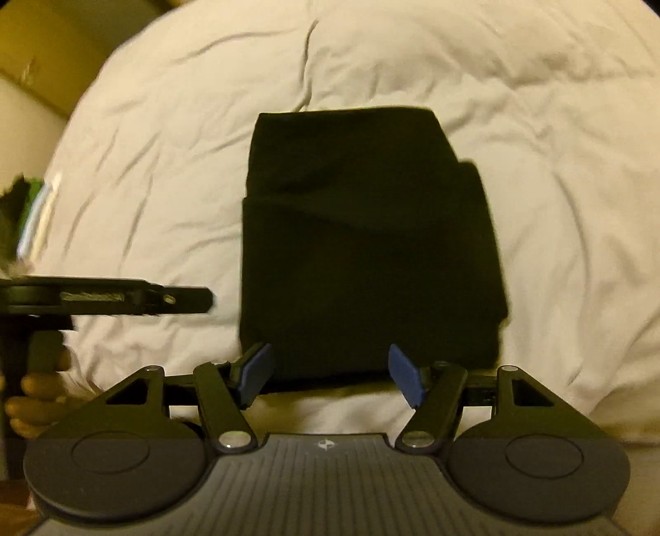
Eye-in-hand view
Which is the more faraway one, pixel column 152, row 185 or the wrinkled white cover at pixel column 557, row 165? pixel column 152, row 185
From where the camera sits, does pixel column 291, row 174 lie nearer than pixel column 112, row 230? yes
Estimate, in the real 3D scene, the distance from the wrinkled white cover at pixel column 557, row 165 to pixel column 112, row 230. roughly 24.3 inches
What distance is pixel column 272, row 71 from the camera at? roughly 16.0 inches
